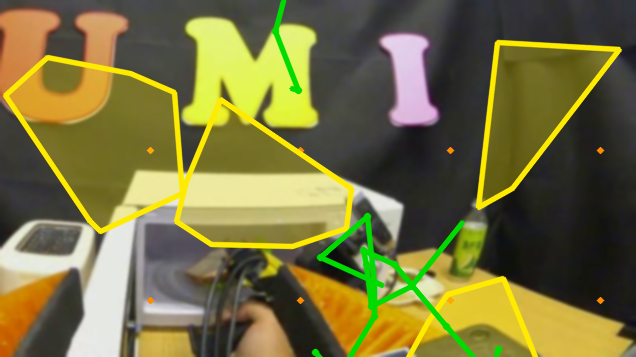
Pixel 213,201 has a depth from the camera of 52.0 centimeters.
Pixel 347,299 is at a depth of 13.1 centimeters.
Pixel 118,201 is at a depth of 76.5 centimeters.
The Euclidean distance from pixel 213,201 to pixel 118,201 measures 37.8 centimeters.
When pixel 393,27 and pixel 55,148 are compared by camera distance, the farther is pixel 393,27.
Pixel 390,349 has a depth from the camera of 9.8 centimeters.
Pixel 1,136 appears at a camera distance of 61.6 centimeters.
